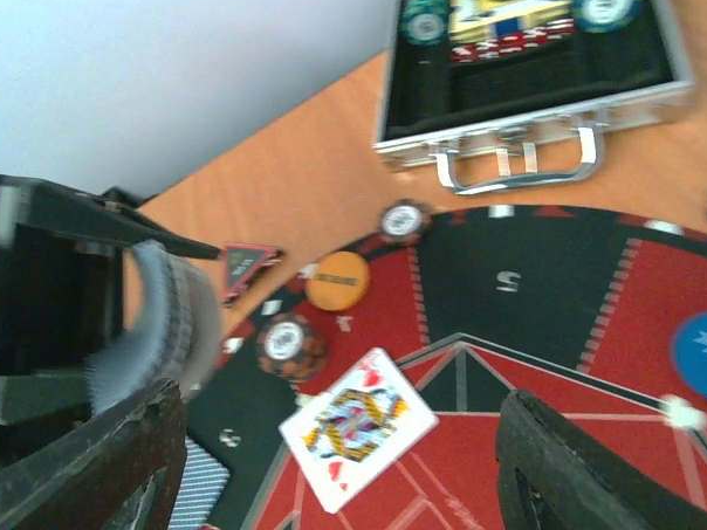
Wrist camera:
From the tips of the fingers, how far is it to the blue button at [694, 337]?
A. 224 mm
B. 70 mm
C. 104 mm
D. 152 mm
A
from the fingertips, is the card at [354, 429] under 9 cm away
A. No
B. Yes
A
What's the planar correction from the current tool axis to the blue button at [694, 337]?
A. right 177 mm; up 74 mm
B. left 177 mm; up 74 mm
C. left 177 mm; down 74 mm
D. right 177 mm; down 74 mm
D
